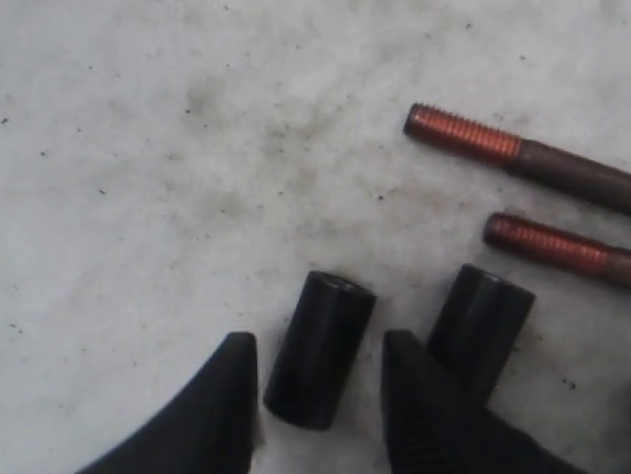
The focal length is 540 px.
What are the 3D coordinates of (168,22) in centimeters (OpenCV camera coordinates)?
(-3.8, -5.6, 14.1)

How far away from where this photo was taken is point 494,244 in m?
0.131

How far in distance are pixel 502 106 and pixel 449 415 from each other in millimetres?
84

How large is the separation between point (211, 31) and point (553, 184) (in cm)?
9.4

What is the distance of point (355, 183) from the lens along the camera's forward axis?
0.138 m

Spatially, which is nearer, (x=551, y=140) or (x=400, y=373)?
(x=400, y=373)

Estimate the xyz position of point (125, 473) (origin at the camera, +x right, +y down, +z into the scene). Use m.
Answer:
(-0.023, 0.029, 0.068)

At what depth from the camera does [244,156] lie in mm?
139

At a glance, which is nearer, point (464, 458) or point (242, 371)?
point (464, 458)

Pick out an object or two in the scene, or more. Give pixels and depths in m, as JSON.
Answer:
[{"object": "cloth", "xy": [134, 146], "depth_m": 0.141}]

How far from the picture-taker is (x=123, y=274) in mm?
142

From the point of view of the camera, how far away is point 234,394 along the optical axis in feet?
0.298

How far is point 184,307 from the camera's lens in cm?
14.1

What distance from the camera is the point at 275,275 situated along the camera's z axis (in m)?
0.139

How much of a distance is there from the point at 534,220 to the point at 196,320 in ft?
0.294

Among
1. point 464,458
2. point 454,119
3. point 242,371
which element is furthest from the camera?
point 454,119

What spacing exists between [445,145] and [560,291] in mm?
46

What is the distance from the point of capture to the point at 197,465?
0.228 feet
